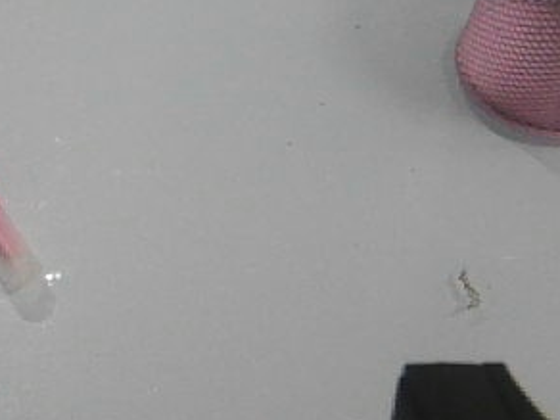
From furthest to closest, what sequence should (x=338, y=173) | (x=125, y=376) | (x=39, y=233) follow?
(x=338, y=173) > (x=39, y=233) > (x=125, y=376)

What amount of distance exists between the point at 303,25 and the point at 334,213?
10.5 cm

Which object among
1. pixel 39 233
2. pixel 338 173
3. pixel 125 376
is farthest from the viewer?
pixel 338 173

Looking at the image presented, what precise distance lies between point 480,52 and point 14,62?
0.208 meters

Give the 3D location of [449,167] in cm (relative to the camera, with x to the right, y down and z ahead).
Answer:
(7.2, -1.8, 41.1)

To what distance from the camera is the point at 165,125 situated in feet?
1.347

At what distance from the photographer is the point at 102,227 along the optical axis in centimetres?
38.0

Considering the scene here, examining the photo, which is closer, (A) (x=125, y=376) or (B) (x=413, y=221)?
(A) (x=125, y=376)

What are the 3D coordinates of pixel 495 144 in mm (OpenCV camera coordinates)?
(93, -28, 420)

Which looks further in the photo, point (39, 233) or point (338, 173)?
point (338, 173)

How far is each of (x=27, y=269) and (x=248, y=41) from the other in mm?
153

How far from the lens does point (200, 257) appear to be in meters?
0.377

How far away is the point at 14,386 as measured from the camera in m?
0.341

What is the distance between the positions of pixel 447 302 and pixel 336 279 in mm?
44

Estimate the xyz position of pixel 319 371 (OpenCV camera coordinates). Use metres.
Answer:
(0.014, 0.060, 0.356)

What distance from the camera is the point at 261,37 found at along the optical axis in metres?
0.443

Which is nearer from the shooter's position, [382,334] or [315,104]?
[382,334]

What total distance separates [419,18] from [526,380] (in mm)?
184

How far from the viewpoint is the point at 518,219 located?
1.313 feet

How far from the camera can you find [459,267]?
0.385 meters

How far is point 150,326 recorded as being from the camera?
1.178 feet

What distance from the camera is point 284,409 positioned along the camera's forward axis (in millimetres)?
347
